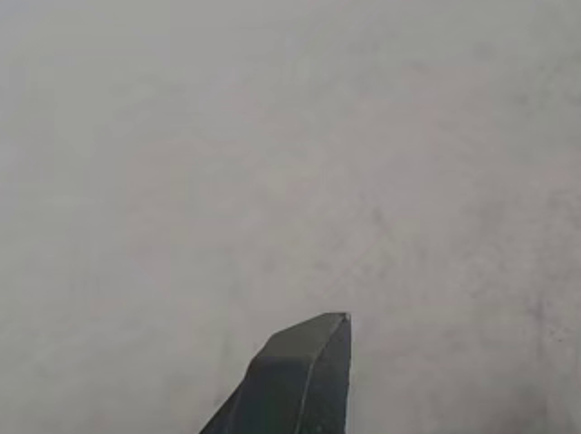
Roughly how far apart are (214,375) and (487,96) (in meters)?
0.099

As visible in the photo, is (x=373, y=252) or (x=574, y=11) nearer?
(x=373, y=252)

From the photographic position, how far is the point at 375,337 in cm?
13.3

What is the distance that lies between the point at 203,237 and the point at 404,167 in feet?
0.157

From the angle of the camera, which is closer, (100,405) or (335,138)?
(100,405)

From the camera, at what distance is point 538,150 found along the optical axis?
0.536 ft

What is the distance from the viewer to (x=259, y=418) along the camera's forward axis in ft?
0.235

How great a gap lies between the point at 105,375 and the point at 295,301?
3.7 cm

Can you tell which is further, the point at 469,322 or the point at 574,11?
the point at 574,11

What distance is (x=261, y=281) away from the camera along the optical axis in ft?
0.486

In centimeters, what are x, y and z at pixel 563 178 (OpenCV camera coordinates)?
(6.1, -0.9, 15.6)

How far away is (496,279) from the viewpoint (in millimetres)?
138

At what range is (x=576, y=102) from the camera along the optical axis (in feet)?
0.572

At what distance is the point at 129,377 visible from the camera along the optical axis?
135 millimetres

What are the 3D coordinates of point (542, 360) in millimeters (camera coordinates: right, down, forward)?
(45, 26, 123)

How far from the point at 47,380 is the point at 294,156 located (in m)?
0.074

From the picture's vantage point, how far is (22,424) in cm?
13.0

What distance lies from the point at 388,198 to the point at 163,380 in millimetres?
62

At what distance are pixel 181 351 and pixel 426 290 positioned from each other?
0.048 m

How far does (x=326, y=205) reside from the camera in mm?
161

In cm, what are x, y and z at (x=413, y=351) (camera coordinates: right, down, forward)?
(2.3, 2.5, 12.9)
